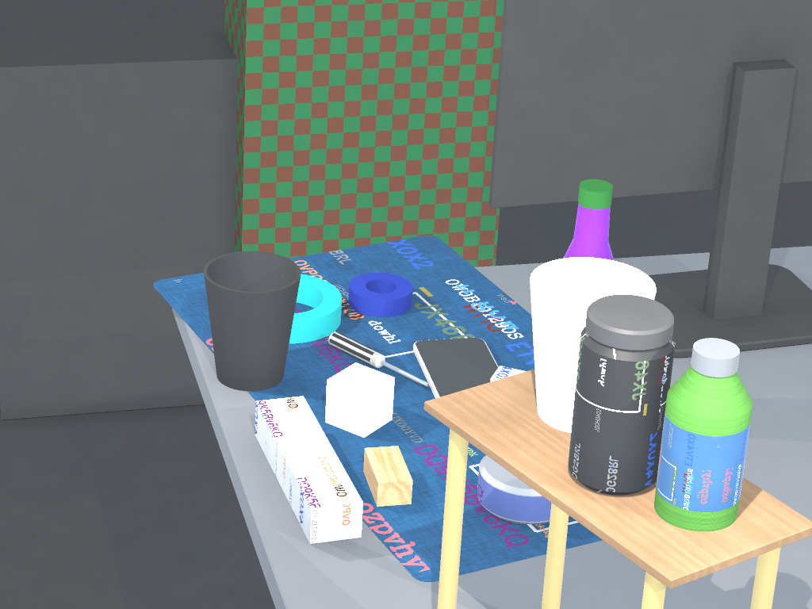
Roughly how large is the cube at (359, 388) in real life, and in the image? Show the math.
Actual size: about 6.7 cm
Edges: (357, 434), (361, 364)
Size in pixels = sqrt((361 - 357)^2 + (434 - 364)^2) = 70 px
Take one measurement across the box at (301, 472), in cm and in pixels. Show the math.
Actual size: about 5.5 cm
Edges: (280, 483), (336, 455)
Size in pixels = sqrt((336 - 280)^2 + (483 - 455)^2) = 63 px
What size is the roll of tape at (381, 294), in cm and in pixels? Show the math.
Actual size: about 6.4 cm
Edges: (349, 294), (411, 294)
Size in pixels = 411 - 349 = 62 px
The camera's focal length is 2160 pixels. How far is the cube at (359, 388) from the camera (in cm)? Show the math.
Depth = focal length * actual size / size in pixels = 2160 * 6.7 / 70 = 206.7 cm
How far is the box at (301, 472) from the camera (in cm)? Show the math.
Depth = focal length * actual size / size in pixels = 2160 * 5.5 / 63 = 188.6 cm
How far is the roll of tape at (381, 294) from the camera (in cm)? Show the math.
Depth = focal length * actual size / size in pixels = 2160 * 6.4 / 62 = 223.0 cm
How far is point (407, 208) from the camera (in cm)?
344.6
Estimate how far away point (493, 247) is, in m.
3.518
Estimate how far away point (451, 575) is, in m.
1.598
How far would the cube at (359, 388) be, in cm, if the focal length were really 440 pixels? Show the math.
Depth = focal length * actual size / size in pixels = 440 * 6.7 / 70 = 42.1 cm
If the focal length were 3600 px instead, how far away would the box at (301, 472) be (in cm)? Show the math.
Depth = focal length * actual size / size in pixels = 3600 * 5.5 / 63 = 314.3 cm
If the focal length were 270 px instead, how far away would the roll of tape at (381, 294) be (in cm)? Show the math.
Depth = focal length * actual size / size in pixels = 270 * 6.4 / 62 = 27.9 cm
